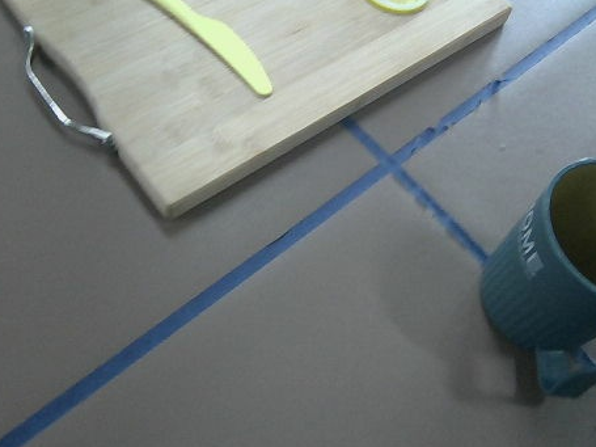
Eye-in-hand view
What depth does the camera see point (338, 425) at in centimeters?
33.5
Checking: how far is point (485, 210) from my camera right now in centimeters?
41.1
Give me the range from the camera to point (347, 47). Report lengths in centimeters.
44.7
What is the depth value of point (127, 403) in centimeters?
32.9
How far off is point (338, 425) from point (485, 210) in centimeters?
17.6
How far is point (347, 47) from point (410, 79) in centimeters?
5.4
